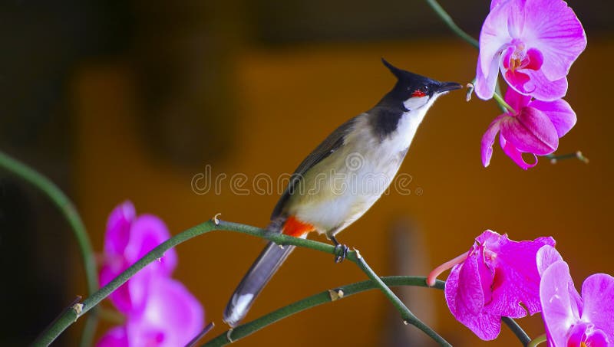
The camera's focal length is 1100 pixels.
Find the distance between the bird perched on stem near x=341, y=178 and the camera. [mm] No need to be exact. Format: JSON
Answer: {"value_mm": 722}
What is the depth value of the pink orchid flower near x=493, y=282? [mm] No need to be exact. Format: JSON
Answer: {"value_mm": 552}
Could you estimate how far pixel x=541, y=95 is from the camera? [mm] No need to be exact. Format: JSON
Answer: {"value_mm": 551}
I want the one farther from the camera, pixel x=513, y=2 or pixel x=117, y=262. Format: JSON
Answer: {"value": "pixel x=117, y=262"}
Camera-to-pixel x=307, y=212 range? [mm] No need to be exact. Format: JSON
Answer: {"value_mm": 750}
Roughly how far is the pink orchid flower near x=493, y=282 from the bird perched on stem near x=341, y=178 in the actual scene? [mm] No need to be exact. Format: JSON
Answer: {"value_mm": 191}
